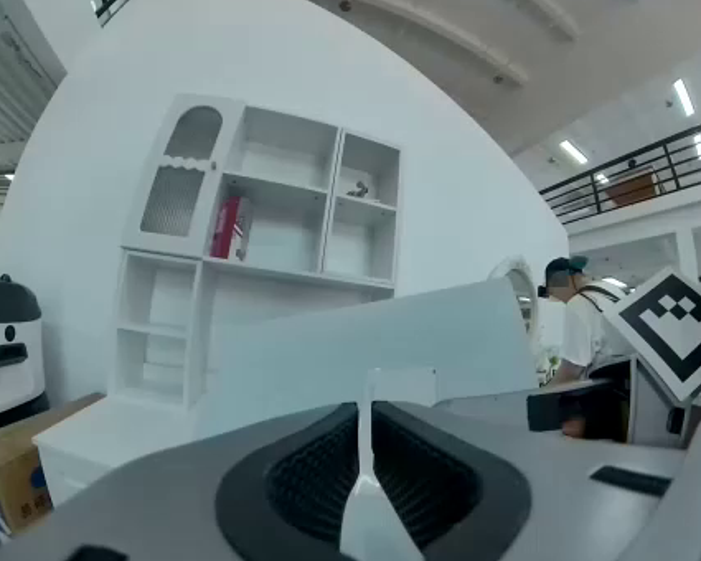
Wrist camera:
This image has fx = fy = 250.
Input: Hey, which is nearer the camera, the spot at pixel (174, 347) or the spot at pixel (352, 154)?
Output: The spot at pixel (174, 347)
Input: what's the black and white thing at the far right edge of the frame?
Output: a square fiducial-style marker
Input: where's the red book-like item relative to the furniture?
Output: It's standing in a compartment of the white wall unit, next to the arched glass door.
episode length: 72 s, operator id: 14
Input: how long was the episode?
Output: The episode was 72 s long.
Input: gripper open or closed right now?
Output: The gripper looks closed, with its black pads nearly together around a thin pale piece.
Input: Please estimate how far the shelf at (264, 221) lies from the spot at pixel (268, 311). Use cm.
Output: Roughly 39.2 cm
